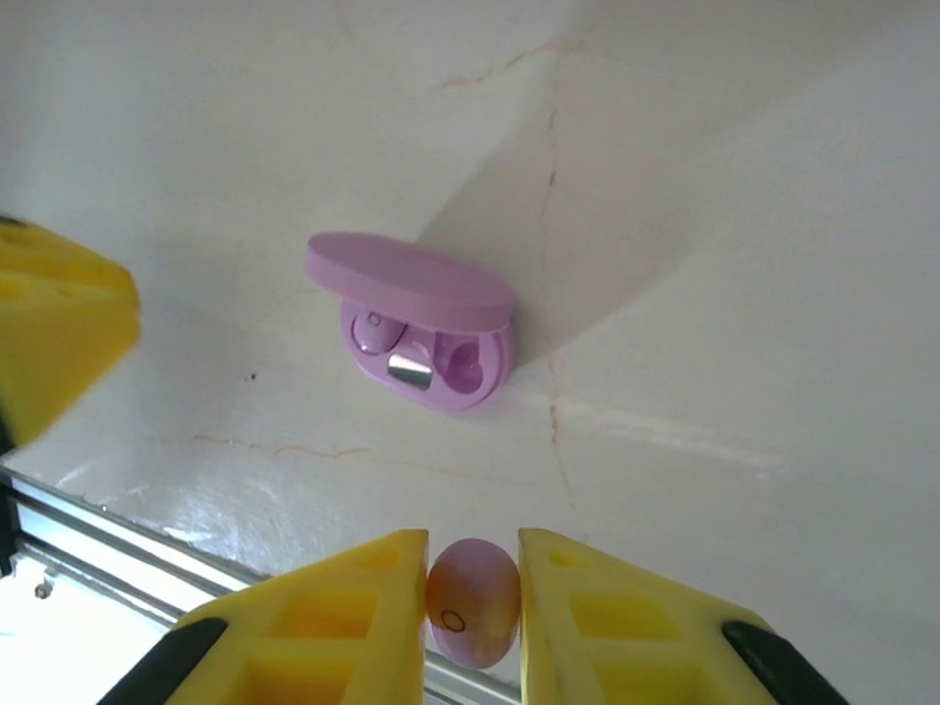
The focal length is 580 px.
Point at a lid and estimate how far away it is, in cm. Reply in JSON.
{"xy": [406, 282], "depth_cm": 14.2}
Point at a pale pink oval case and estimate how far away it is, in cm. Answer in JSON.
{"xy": [426, 319], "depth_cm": 14.0}
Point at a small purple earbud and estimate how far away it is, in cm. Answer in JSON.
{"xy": [376, 334], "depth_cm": 17.9}
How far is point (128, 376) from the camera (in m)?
0.270
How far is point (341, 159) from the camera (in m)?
0.192
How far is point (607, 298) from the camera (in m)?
0.171
